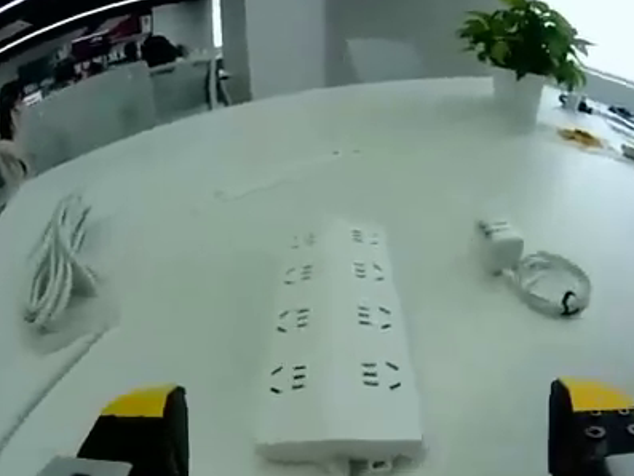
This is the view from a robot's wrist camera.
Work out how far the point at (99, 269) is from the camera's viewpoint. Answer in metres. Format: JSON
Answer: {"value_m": 0.326}
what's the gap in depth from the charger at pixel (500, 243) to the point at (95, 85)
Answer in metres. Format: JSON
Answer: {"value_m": 0.578}
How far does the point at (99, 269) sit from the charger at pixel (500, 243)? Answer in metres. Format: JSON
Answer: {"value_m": 0.413}
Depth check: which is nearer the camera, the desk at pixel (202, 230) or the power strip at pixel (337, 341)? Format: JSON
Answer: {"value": "power strip"}
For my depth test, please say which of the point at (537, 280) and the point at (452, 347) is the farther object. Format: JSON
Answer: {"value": "point at (537, 280)"}
